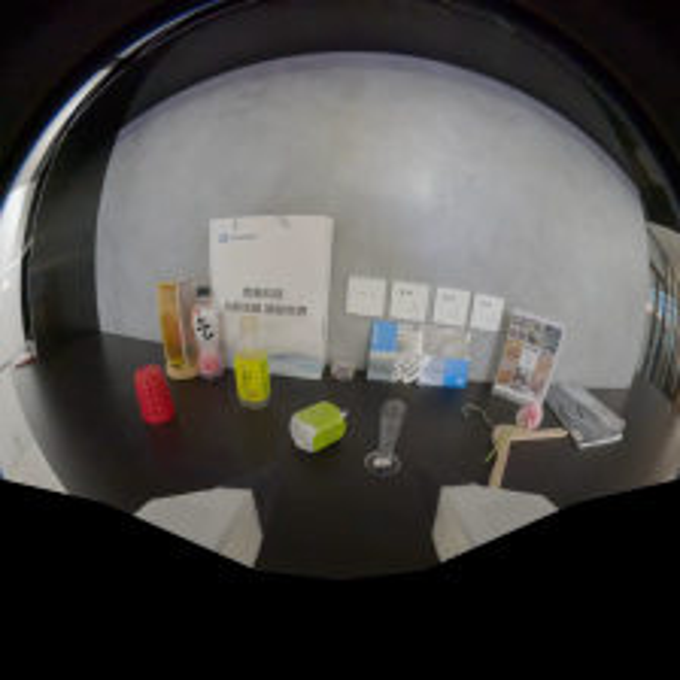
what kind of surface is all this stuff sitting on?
a dark, flat tabletop
Using depth, how far is the point at (253, 377) from the picture card at (529, 353)? No need to be exact.
60 cm.
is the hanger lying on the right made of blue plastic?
no, the hanger is a light wood colour with a metal hook.
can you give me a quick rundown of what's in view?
a mix of everyday items is spread out in front of a grey wall, including drink bottles, a red cup, a big white bag, a clear glass and a hanger. there are also some printed cards or booklets, and a row of white socket-like panels on the wall. the view is fisheye, with two pale gripper fingers at the bottom.
Let me know the depth of the point at (253, 377). No need to be exact.
45 cm.
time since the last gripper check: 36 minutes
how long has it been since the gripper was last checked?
36 minutes
